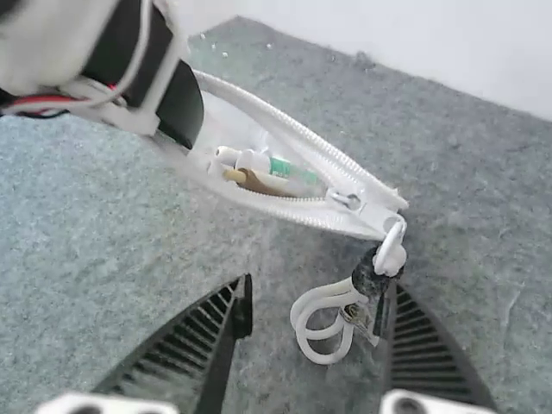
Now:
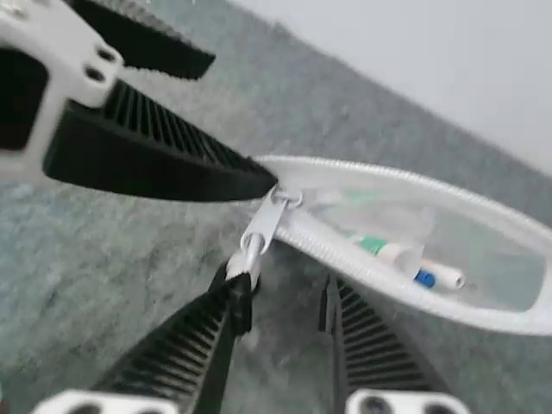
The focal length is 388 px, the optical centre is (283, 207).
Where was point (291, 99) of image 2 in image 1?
[386, 134]
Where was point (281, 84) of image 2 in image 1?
[372, 119]
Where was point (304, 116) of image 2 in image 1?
[403, 152]
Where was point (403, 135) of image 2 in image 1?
[535, 160]
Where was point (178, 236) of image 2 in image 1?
[270, 312]
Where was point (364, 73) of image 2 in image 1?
[469, 92]
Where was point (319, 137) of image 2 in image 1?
[426, 174]
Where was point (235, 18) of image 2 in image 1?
[314, 56]
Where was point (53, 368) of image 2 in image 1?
out of view
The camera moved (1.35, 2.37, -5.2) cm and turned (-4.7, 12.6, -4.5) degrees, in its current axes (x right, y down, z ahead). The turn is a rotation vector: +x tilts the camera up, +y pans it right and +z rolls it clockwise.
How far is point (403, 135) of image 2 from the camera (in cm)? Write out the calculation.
Match in image 1: (535, 160)
Lens distortion: small
With the camera's turn undone = (535, 160) rotated by (4.7, -12.6, 4.5) degrees = (433, 149)
Disparity in x = 433 - 403 = 30 px
Pixels from centre = 433 - 283 = 150 px
Depth = (focal length · move right - pixels from centre · move ahead) / disparity = (388 · 1.35 - 150 · (-5.2)) / 30 = (523.8 - (-780)) / 30 = 1303.8 / 30 = 43.5 cm
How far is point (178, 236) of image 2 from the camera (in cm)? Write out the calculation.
Match in image 1: (270, 312)
Lens distortion: small
With the camera's turn undone = (270, 312) rotated by (4.7, -12.6, 4.5) degrees = (176, 277)
Disparity in y = 277 - 236 = 41 px
Pixels from centre = 277 - 207 = 70 px
Depth = (focal length · move down - pixels from centre · move ahead) / disparity = (388 · 2.37 - 70 · (-5.2)) / 41 = (919.56 - (-364)) / 41 = 1283.56 / 41 = 31.3 cm
